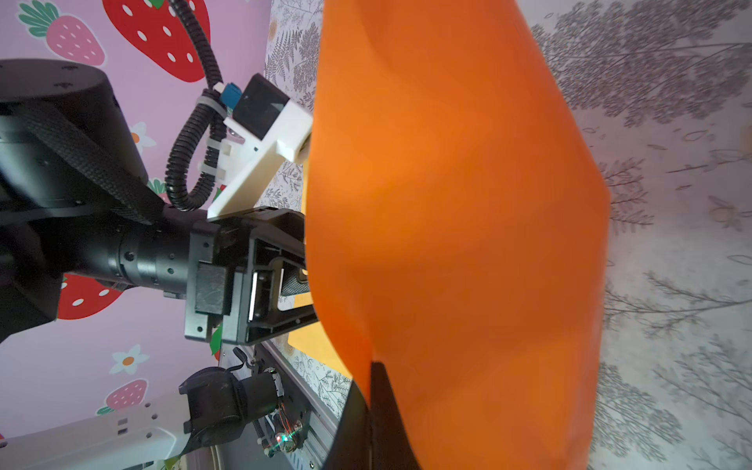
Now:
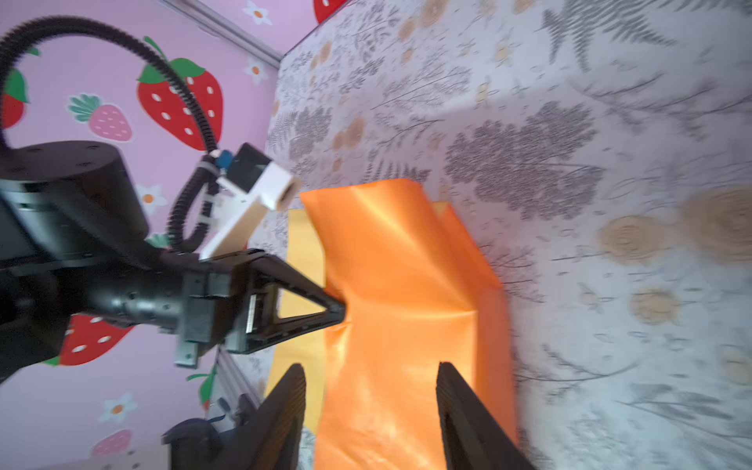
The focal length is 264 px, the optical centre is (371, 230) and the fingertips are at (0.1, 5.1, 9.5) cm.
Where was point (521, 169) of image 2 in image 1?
[630, 61]
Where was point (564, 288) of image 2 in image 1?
[686, 204]
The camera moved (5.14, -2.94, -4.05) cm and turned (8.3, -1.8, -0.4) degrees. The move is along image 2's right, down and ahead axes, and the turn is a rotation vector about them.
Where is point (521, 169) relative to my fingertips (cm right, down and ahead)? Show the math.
Match in image 1: (630, 61)
Lens distortion: small
With the camera's turn undone = (630, 61) rotated by (-8.3, 1.8, 0.4) degrees = (627, 108)
Shift in x = 627 - 521 = 106 px
Pixels from centre = 627 - 371 = 256 px
Depth = (focal length × move right - pixels from centre × move ahead) / shift = (264 × 5.14 - 256 × (-4.05)) / 106 = (1356.96 - (-1036.8)) / 106 = 2393.76 / 106 = 22.6 cm
Right of the camera ≈ 12.9 cm
Down from the camera ≈ -4.9 cm
Offset = (right, down, depth) - fingertips = (12.9, -4.9, 22.6) - (0.1, 5.1, 9.5) = (12.8, -10.0, 13.1) cm
Between the fingers? no
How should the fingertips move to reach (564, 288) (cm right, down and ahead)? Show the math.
Match in image 1: (686, 204)
Lens distortion: small
With the camera's turn undone = (686, 204) rotated by (-8.3, 1.8, 0.4) degrees = (706, 244)
Shift in x = 706 - 564 = 142 px
Pixels from centre = 706 - 371 = 335 px
Depth = (focal length × move right - pixels from centre × move ahead) / shift = (264 × 5.14 - 335 × (-4.05)) / 142 = (1356.96 - (-1356.75)) / 142 = 2713.71 / 142 = 19.1 cm
Right of the camera ≈ 14.0 cm
Down from the camera ≈ 3.9 cm
Offset = (right, down, depth) - fingertips = (14.0, 3.9, 19.1) - (0.1, 5.1, 9.5) = (13.9, -1.2, 9.6) cm
Between the fingers? no
